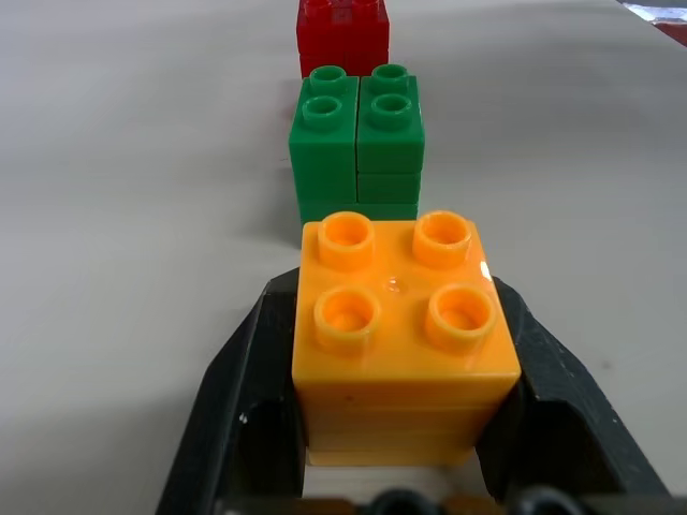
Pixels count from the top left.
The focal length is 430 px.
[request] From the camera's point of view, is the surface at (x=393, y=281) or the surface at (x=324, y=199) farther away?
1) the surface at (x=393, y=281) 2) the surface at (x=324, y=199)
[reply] 2
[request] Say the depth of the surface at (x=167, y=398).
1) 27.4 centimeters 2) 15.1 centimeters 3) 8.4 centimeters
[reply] 3
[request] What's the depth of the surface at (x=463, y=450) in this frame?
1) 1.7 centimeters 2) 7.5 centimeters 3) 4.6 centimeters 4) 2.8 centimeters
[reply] 2
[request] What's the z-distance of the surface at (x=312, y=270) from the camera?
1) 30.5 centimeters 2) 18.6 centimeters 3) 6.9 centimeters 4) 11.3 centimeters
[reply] 3
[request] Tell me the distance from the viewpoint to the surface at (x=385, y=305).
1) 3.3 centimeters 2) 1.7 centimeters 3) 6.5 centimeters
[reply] 3
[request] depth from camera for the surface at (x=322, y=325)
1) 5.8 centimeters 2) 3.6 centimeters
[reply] 1
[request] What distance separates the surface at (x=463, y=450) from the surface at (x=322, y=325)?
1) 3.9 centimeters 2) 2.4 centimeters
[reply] 1
